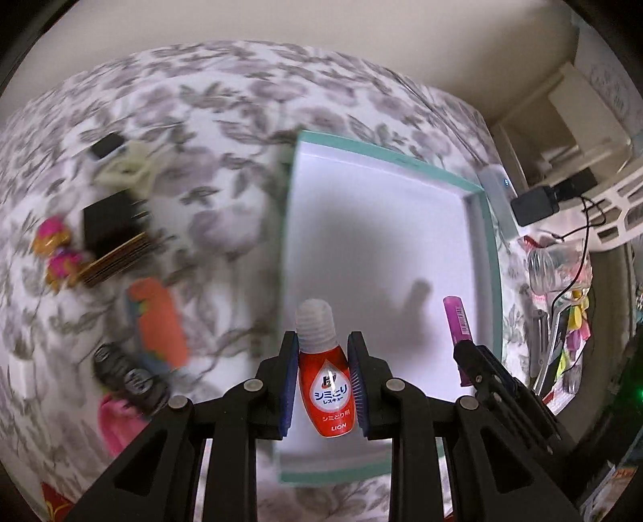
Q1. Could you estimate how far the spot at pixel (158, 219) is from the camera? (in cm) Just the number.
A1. 18

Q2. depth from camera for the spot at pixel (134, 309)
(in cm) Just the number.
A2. 14

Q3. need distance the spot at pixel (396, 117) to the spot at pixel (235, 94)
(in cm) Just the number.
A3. 21

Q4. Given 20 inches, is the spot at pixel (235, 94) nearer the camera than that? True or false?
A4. true

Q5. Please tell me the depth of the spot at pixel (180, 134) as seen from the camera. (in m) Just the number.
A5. 0.19

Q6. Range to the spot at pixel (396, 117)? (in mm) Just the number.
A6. 273

